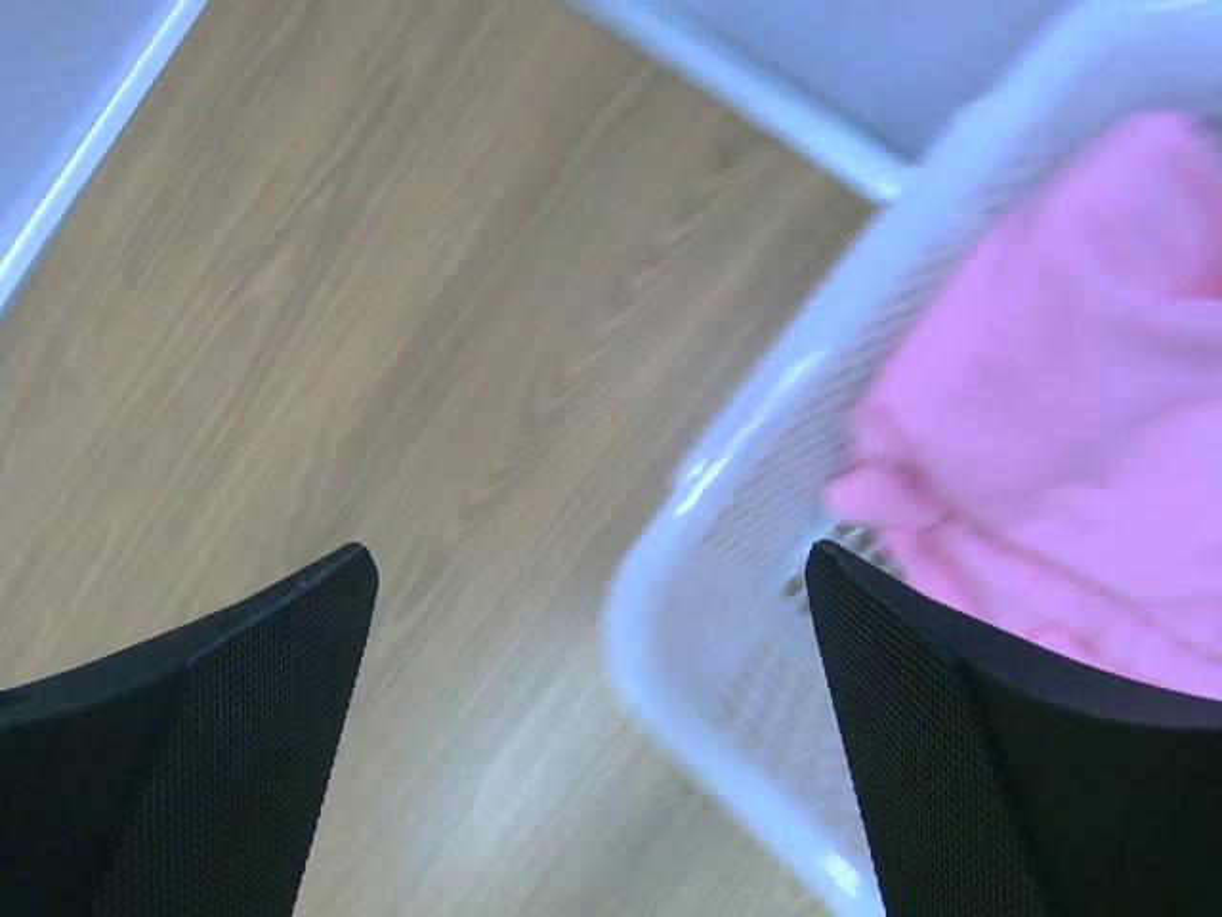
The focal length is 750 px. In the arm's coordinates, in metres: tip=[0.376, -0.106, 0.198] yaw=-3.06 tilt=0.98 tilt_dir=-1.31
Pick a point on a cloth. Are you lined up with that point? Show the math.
Cloth: at (1037, 430)
Spot straight below the gripper: (663, 550)
Offset right in the picture ≈ 0.113 m
Offset up in the picture ≈ 0.037 m
Picture right, in the arm's axes = (cos(yaw), sin(yaw)) = (cos(-3.06), sin(-3.06)) = (-0.997, -0.082)
Picture up, in the arm's axes = (-sin(yaw), cos(yaw)) = (0.082, -0.997)
Move = offset right × picture right + offset up × picture up = 0.113 × (-0.997, -0.082) + 0.037 × (0.082, -0.997) = (-0.110, -0.046) m
Target = tip + move = (0.376, -0.106) + (-0.110, -0.046) = (0.266, -0.152) m
Distance to move = √((-0.110)² + (-0.046)²) = 0.119 m
Lined up (within 0.02 m)? 0.119 ≥ 0.02, so no
